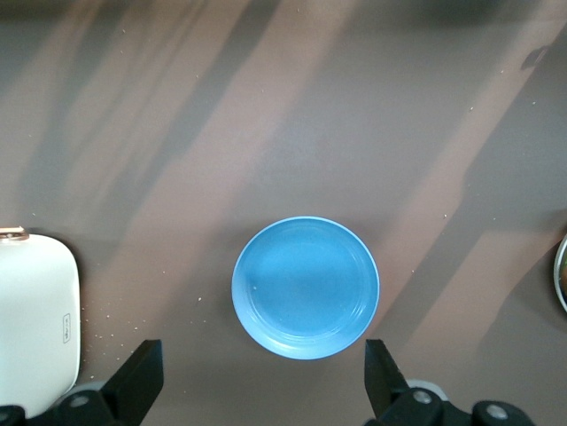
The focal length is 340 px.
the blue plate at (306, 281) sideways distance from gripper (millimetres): right: 37
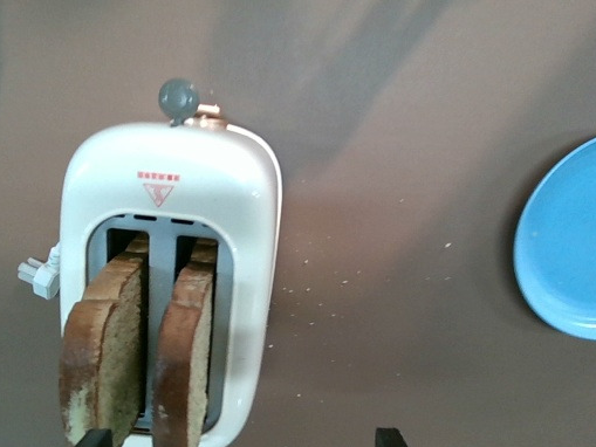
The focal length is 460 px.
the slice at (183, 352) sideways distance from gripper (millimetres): left: 34
